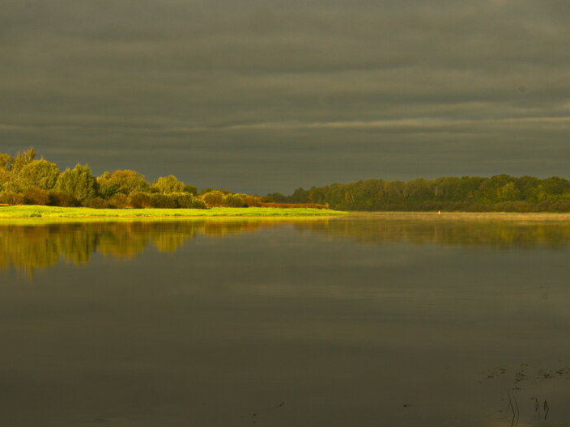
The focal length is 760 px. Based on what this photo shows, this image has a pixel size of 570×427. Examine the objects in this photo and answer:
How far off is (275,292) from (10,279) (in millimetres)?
10603

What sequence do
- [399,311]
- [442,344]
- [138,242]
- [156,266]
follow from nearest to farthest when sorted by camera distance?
[442,344], [399,311], [156,266], [138,242]

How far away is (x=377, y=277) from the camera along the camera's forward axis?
32216mm

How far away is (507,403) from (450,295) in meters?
14.3

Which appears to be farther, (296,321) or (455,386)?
(296,321)

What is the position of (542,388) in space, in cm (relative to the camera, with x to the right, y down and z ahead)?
(441, 302, 1316)

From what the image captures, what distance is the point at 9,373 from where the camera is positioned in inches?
534

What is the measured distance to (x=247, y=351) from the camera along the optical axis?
16.2m

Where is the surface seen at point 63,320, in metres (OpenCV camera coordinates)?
(-5.89, 2.86, 19.66)

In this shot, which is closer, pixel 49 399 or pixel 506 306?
pixel 49 399

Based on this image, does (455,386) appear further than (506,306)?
No

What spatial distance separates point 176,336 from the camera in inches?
707

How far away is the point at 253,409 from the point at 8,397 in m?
3.98

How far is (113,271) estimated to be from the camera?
3290 cm

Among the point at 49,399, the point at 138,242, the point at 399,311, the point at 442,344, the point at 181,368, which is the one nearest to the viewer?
the point at 49,399

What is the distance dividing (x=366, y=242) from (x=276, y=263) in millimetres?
23035

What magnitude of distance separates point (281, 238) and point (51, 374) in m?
53.8

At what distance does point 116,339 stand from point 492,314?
11024mm

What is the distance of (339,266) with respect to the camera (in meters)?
37.9

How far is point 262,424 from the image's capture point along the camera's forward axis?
10692 millimetres

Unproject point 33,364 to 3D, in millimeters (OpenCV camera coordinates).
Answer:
(-4918, 2957, 14392)

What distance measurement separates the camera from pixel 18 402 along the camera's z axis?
37.7 ft

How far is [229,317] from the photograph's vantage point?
68.7 feet
